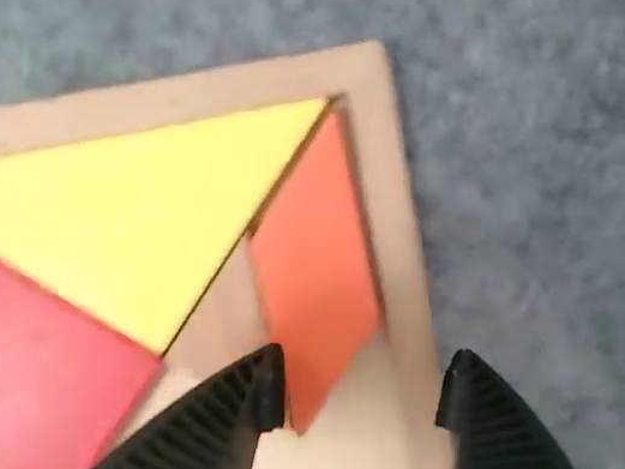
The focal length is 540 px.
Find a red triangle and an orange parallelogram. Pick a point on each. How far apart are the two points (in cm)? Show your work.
Red triangle: at (22, 396), depth ≈ 12.2 cm
Orange parallelogram: at (316, 288), depth ≈ 12.4 cm
Gap across the image ≈ 7.0 cm
Depth gap = 12.4 − 12.2 = 0.2 cm
Total distance = √(gap across the image² + depth gap²) = √(7.0² + 0.2²) = 7.0 cm
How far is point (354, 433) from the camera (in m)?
0.138
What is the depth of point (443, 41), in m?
0.128
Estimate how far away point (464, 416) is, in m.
0.102
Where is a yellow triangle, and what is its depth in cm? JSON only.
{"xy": [127, 215], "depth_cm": 11.9}
